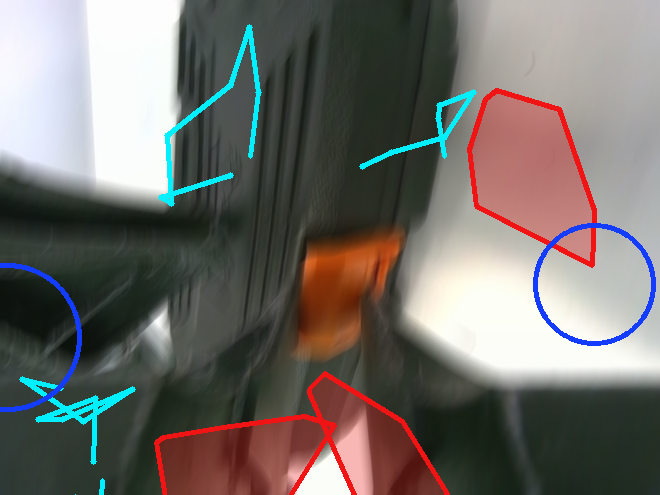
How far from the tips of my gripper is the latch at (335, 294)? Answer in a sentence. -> I'd put it at 1.5 cm.
